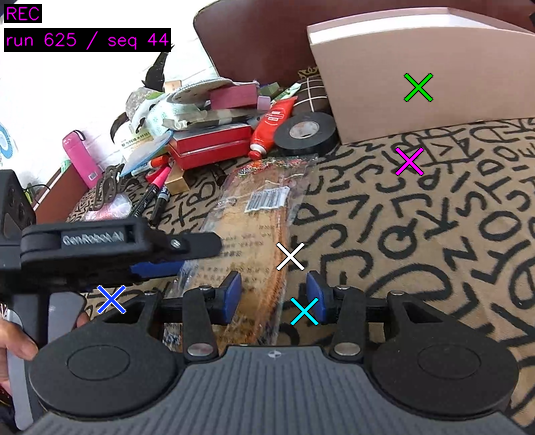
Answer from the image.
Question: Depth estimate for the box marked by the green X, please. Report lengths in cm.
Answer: The box marked by the green X sits about 20.1 centimeters away.

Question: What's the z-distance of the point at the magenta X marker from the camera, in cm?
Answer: 21.0 centimeters from the camera.

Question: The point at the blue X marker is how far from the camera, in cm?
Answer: It's about 23.7 centimeters away.

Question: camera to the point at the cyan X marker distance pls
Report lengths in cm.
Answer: I'd say 15.1 centimeters.

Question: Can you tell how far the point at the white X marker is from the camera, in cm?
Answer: Roughly 18.9 centimeters.

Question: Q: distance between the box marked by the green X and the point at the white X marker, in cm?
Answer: Just about 21.2 centimeters.

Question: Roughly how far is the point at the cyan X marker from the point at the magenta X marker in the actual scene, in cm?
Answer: Straight line: 16.7 centimeters.

